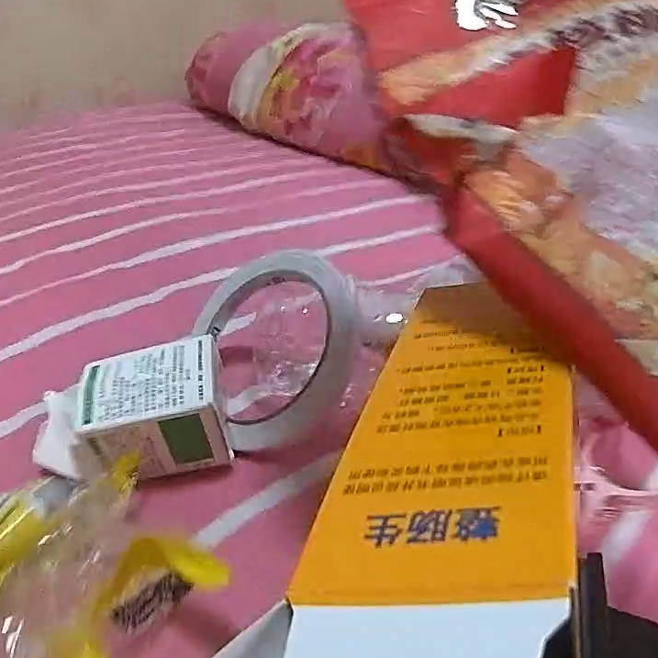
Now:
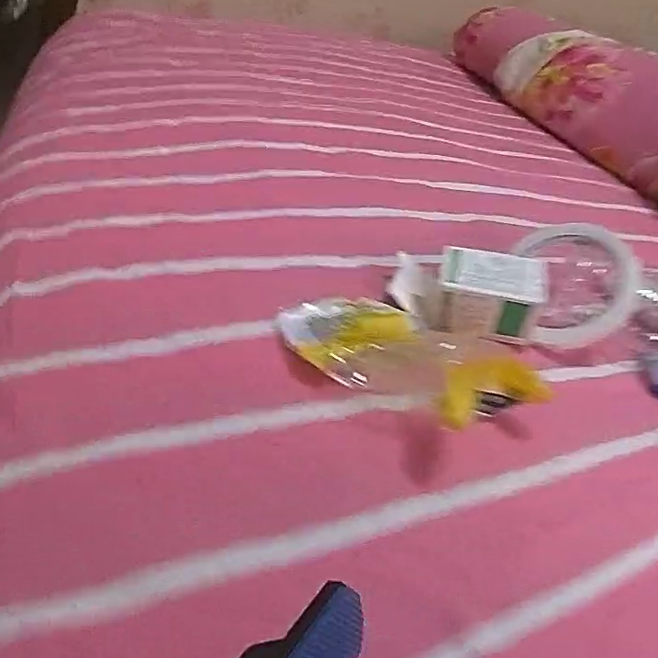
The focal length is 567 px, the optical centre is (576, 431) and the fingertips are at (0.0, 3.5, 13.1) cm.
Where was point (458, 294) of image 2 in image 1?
[99, 436]
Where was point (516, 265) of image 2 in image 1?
[172, 359]
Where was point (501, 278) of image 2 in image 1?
[153, 388]
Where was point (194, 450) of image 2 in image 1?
out of view
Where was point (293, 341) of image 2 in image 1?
out of view
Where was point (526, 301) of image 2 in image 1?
[187, 410]
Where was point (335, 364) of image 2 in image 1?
out of view
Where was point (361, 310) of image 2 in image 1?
out of view
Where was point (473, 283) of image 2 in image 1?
[115, 412]
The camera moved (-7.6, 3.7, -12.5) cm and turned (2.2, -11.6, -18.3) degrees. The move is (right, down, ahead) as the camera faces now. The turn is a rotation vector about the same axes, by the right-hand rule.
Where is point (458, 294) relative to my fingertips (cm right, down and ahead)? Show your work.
Same point in image 1: (99, 436)
Lens distortion: too large to triangulate
Depth ≈ 32.7 cm
Right of the camera ≈ -7.1 cm
Down from the camera ≈ -8.2 cm
From the fingertips = (right, down, depth) - fingertips = (-7.1, -8.2, 32.7) - (0.0, 3.5, 13.1) = (-7.1, -11.7, 19.6) cm
Would the fingertips close on that exact spot? no
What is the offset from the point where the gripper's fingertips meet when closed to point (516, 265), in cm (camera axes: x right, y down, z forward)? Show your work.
Same point in image 1: (172, 359)
Lens distortion: too large to triangulate
Depth ≈ 35.0 cm
Right of the camera ≈ -3.9 cm
Down from the camera ≈ -10.6 cm
From the fingertips = (right, down, depth) - fingertips = (-3.9, -10.6, 35.0) - (0.0, 3.5, 13.1) = (-3.9, -14.1, 21.9) cm
Would the fingertips close on that exact spot? no
